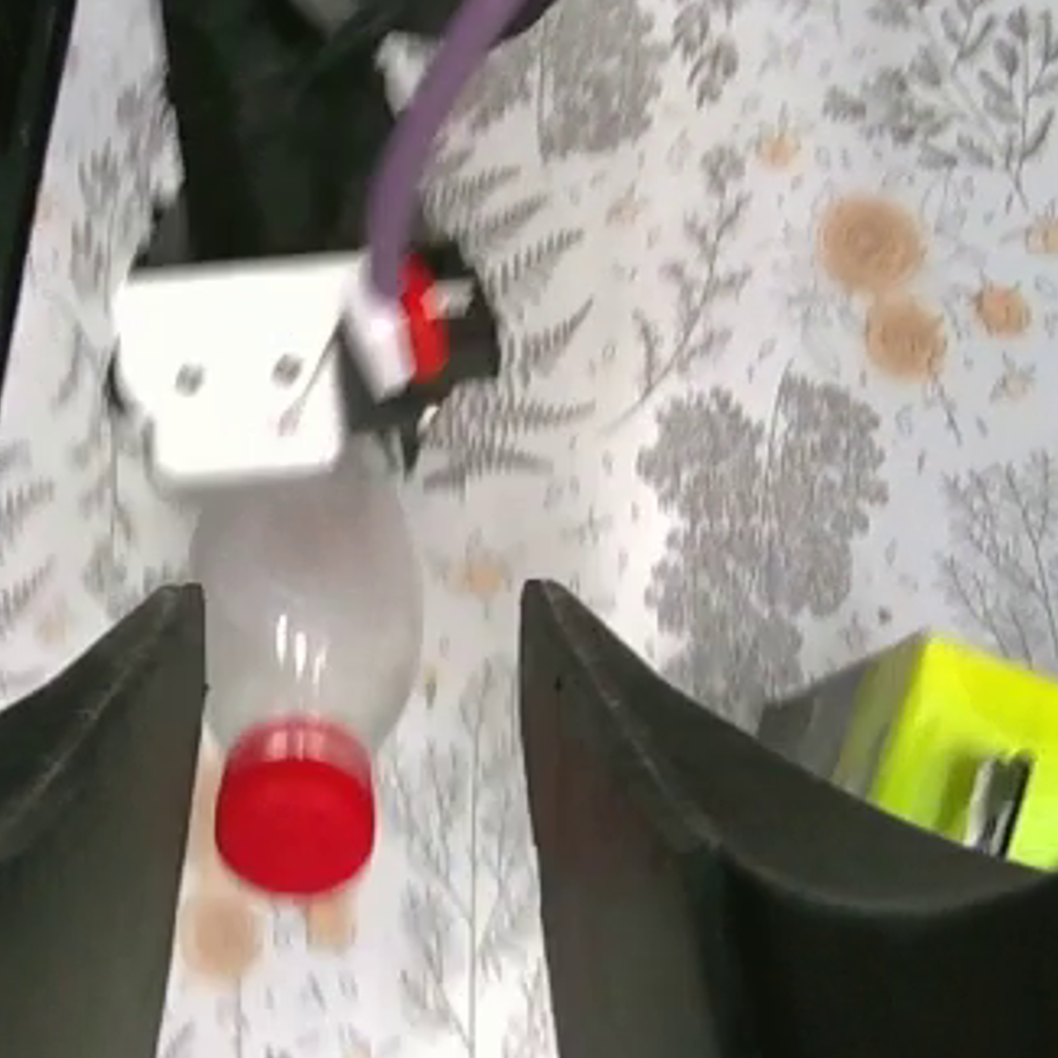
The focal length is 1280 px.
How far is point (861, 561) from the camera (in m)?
0.463
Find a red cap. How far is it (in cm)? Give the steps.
Location: (297, 818)
Edges: (296, 721), (296, 903)
Apparent size = 903 - 721 = 182 px
True size ≈ 3.5 cm
Depth = focal length × true size / apparent size = 1280 × 3.5 / 182 = 24.6 cm
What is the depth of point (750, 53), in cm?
52.3
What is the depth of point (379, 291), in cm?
23.8
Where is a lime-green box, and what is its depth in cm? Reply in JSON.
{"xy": [958, 747], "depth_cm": 26.8}
